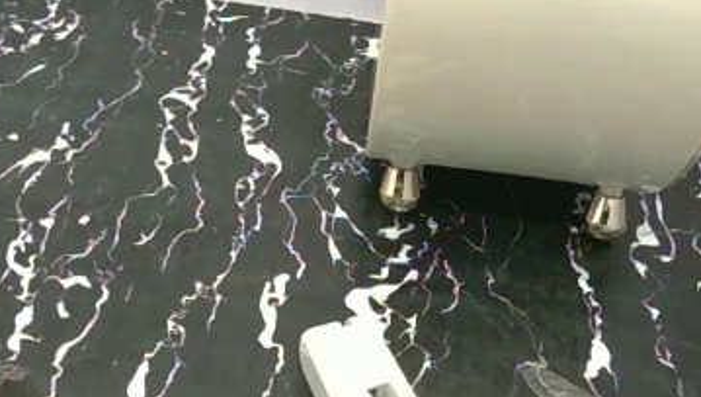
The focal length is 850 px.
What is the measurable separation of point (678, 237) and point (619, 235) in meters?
0.038

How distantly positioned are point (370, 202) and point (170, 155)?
0.130 m

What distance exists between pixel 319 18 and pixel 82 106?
0.666 feet

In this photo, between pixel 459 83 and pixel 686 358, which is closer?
pixel 459 83

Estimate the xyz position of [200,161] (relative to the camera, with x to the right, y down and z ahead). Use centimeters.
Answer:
(-9.6, -2.3, 53.8)

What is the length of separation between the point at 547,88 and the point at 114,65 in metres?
0.323

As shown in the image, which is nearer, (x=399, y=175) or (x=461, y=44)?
(x=461, y=44)

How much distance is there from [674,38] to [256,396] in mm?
255

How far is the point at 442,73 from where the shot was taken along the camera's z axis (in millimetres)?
415

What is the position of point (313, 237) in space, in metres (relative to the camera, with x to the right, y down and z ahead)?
(-0.022, 0.023, 0.499)

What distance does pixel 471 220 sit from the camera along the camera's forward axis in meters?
0.525

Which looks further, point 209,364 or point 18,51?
point 18,51

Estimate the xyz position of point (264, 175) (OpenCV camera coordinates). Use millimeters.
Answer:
(-55, -14, 535)

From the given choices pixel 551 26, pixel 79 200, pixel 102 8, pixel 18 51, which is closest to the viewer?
pixel 551 26

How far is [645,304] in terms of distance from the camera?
0.490 metres

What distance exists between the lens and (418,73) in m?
0.416

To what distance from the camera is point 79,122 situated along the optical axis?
0.553m

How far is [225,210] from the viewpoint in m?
0.508

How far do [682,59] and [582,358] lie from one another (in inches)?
6.37

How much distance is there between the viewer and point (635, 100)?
41.3 cm

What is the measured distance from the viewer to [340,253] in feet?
1.616

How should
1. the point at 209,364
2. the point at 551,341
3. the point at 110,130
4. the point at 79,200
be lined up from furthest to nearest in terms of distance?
the point at 110,130 → the point at 79,200 → the point at 551,341 → the point at 209,364

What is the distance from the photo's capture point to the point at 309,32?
0.659m
